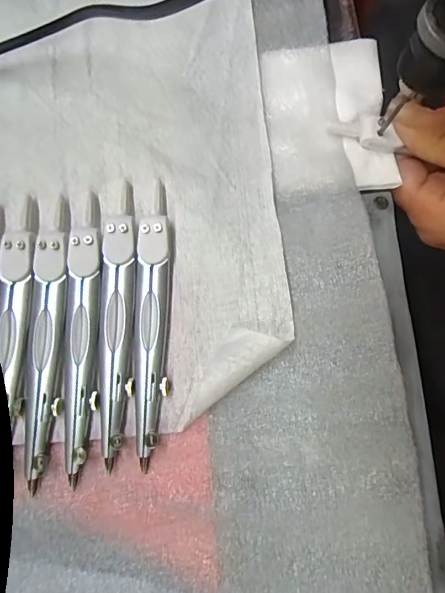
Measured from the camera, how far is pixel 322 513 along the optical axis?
0.550 feet

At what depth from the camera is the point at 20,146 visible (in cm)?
20.6

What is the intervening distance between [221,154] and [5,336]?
135 mm

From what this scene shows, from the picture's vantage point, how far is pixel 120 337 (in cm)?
18.9

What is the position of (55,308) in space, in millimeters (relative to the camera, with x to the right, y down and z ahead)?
(-76, 5, 190)

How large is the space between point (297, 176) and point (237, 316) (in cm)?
7.8

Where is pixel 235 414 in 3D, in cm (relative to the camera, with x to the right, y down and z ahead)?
(0.6, 5.1, 17.9)

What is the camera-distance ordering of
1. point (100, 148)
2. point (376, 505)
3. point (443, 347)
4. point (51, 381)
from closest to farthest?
point (376, 505) < point (51, 381) < point (100, 148) < point (443, 347)

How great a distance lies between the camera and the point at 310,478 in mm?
170

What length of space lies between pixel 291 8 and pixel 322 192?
4.45 inches

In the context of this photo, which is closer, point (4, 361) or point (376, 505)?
point (376, 505)

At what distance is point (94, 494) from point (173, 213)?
132 millimetres

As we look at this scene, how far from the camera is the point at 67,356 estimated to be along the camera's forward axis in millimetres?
186

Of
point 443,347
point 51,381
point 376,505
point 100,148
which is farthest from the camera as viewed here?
point 443,347

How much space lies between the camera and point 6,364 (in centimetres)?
18.4

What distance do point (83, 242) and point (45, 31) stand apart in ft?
0.351

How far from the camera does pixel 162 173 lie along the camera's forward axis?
0.208 meters

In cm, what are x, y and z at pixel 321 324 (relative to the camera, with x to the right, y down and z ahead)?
(4.2, 1.2, 17.7)

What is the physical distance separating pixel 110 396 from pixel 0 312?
63 millimetres

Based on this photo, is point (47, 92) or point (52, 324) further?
point (47, 92)

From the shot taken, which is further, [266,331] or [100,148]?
[100,148]

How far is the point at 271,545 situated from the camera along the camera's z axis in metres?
0.169

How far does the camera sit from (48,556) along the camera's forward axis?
17.3 cm
